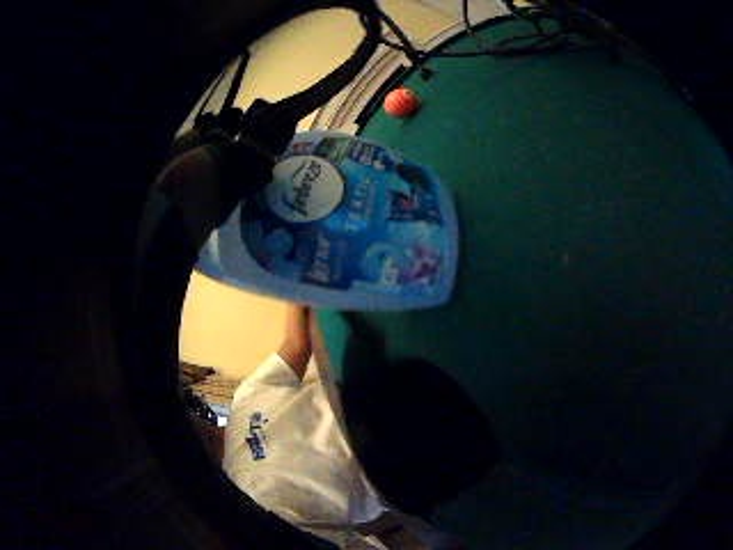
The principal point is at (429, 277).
[request] the depth at point x=582, y=266 (cm)?
[reply] 5.8
[request] the depth at point x=422, y=129 (cm)?
[reply] 20.5
[request] the depth at point x=411, y=319 (cm)?
[reply] 14.3
[request] the depth at point x=544, y=152 (cm)?
[reply] 7.3
[request] the depth at point x=550, y=248 (cm)?
[reply] 7.0
[request] the depth at point x=491, y=179 (cm)?
[reply] 10.2
[request] Calculate the distance from point x=491, y=179 to point x=422, y=122. Report lengths in cm.
[reply] 20.6
[request] Is distance camera to point x=422, y=122 smaller than 40 cm? Yes or no?
[reply] Yes.
